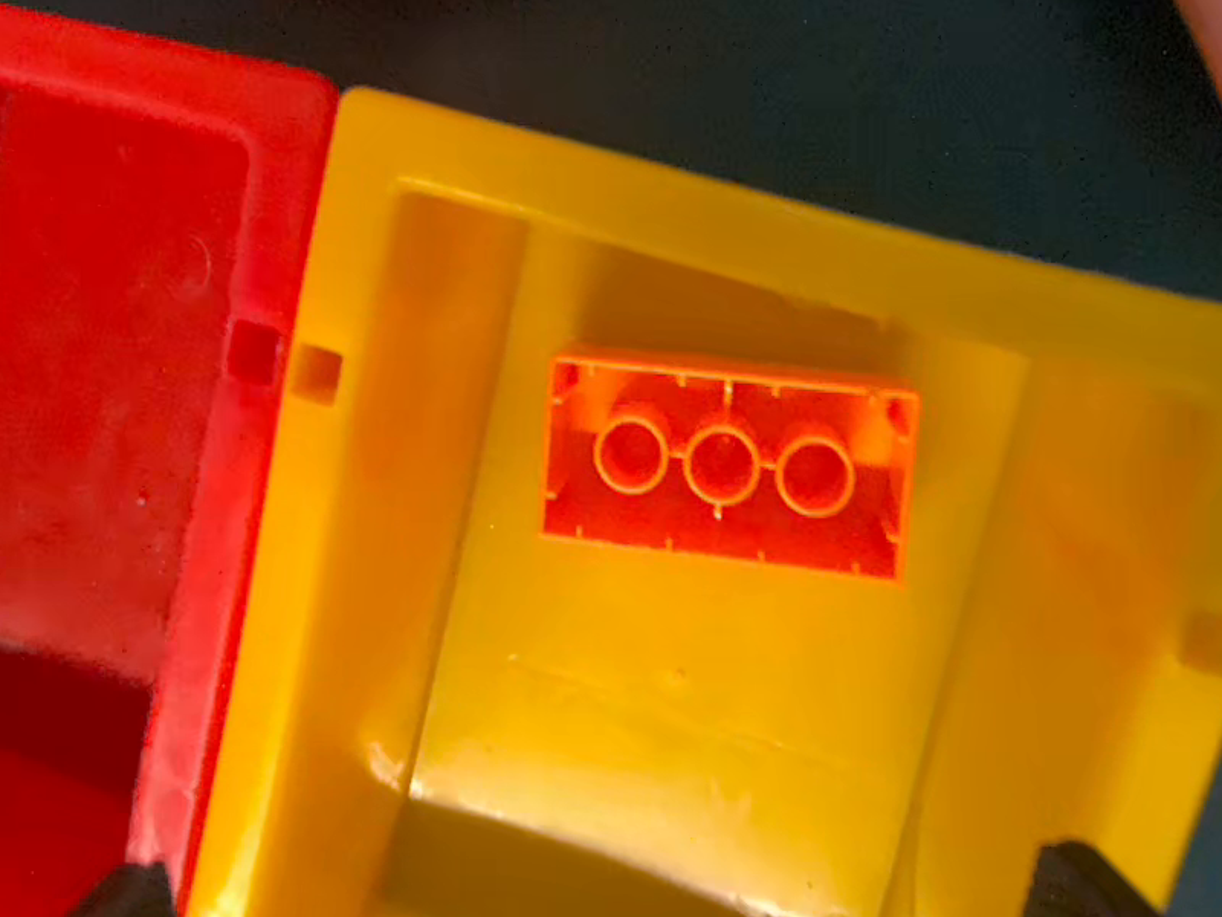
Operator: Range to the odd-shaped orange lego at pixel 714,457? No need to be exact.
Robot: approx. 7 inches
